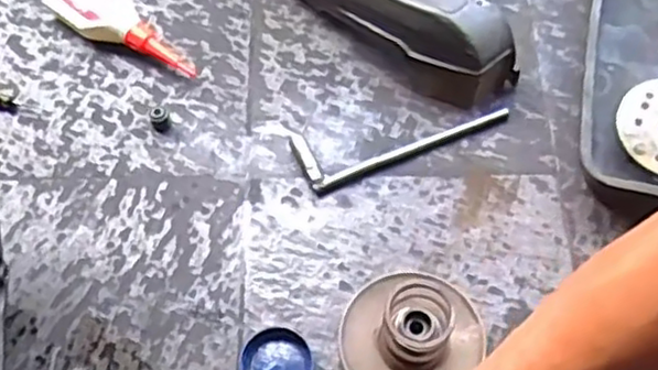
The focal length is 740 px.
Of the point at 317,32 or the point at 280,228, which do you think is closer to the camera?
the point at 280,228

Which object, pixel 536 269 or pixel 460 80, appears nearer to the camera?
pixel 536 269

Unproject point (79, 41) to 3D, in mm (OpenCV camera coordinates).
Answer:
(-262, -152, 781)

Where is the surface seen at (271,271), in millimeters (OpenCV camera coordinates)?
(-51, 78, 664)

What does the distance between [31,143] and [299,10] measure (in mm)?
306

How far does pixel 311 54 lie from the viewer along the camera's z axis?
76.9cm

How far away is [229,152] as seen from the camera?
2.366 feet

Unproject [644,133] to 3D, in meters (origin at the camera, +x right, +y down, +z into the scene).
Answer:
(0.296, -0.048, 0.696)

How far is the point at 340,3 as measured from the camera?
74.1cm

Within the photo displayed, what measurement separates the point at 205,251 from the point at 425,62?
0.909 ft

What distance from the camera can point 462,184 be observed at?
0.701m

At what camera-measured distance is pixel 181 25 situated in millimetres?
789

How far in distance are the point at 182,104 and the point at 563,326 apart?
46.6 cm

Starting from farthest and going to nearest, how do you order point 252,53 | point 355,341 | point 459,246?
point 252,53 > point 459,246 > point 355,341

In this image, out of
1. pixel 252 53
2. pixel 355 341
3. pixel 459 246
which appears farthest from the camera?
pixel 252 53

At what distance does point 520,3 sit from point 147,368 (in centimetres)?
53.3

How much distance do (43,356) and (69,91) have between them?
0.271m

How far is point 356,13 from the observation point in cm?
73.2

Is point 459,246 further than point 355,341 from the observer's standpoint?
Yes

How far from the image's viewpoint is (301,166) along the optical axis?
709 millimetres

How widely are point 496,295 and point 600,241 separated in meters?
0.113

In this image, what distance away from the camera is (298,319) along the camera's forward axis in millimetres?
643

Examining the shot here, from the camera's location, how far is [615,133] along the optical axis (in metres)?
0.713
